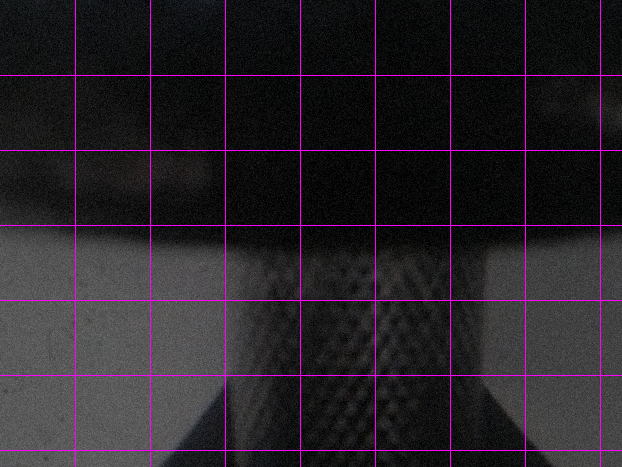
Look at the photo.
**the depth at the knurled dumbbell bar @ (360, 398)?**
The knurled dumbbell bar @ (360, 398) sits about 8.4 centimetres away.

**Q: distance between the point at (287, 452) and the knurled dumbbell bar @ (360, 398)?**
It's about 0.9 centimetres.

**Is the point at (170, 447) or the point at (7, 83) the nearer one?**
That would be the point at (7, 83).

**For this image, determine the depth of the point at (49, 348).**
Approximately 15.7 centimetres.

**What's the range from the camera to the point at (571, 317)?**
15.0 centimetres.

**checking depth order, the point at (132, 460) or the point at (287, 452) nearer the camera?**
The point at (287, 452), it seems.

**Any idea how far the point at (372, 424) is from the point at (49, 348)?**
It comes to 9.0 centimetres.

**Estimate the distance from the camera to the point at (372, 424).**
The depth is 8.4 centimetres.

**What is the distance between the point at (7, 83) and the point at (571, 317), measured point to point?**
Best guess: 10.2 centimetres.

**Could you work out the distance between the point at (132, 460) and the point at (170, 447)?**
That's roughly 0.8 centimetres.

